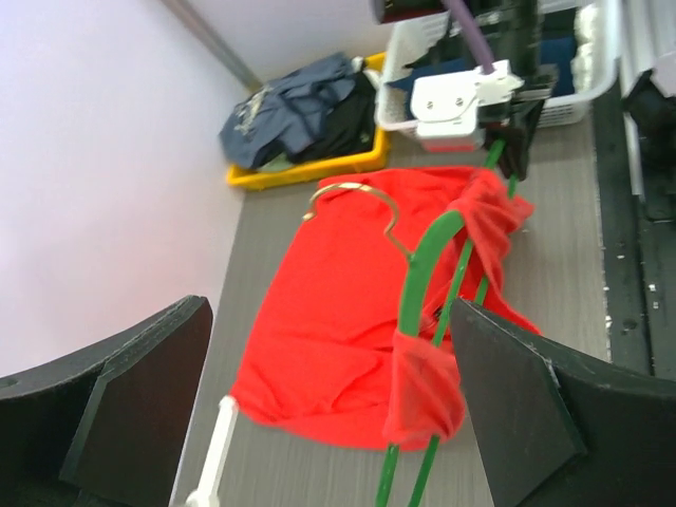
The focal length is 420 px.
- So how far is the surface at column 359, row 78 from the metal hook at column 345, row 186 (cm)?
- 23.0 cm
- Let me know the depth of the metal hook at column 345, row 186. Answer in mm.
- 755 mm
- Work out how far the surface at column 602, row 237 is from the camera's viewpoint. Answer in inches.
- 22.6 in
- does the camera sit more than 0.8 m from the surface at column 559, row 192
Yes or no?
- no
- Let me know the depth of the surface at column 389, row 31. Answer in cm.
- 81.3 cm
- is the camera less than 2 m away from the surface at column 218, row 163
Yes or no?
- yes
